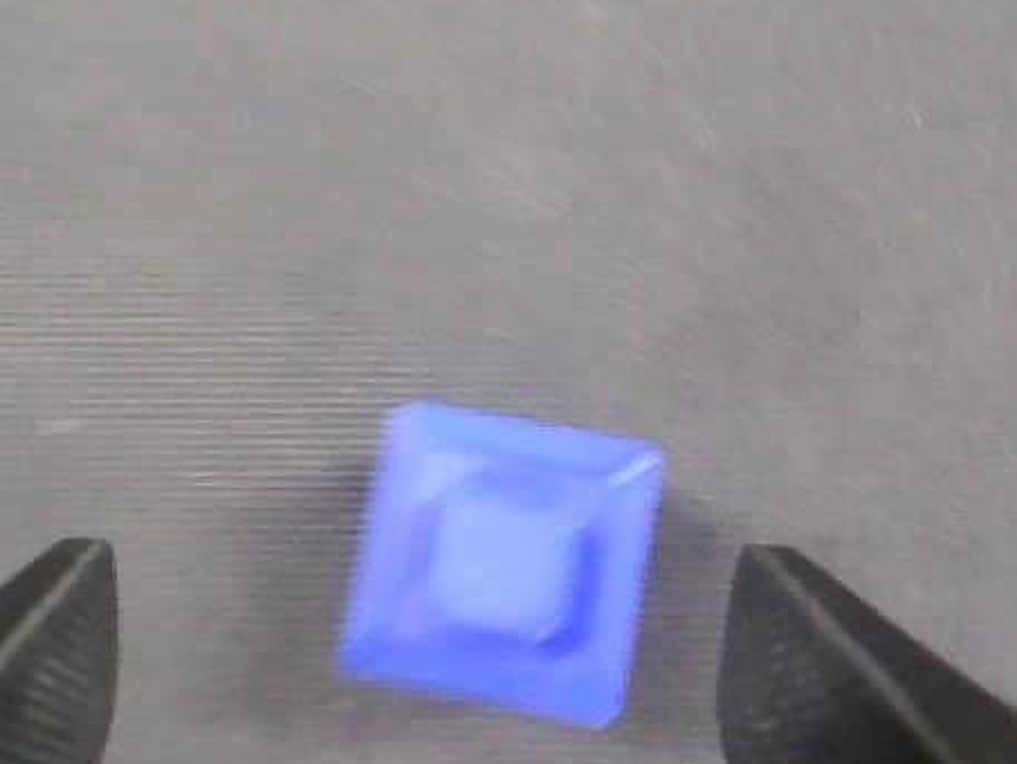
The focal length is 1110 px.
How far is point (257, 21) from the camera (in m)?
0.29
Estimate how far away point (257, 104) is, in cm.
28.5
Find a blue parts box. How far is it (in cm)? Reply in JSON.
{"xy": [506, 544], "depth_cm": 17.5}
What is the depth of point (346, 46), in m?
0.29
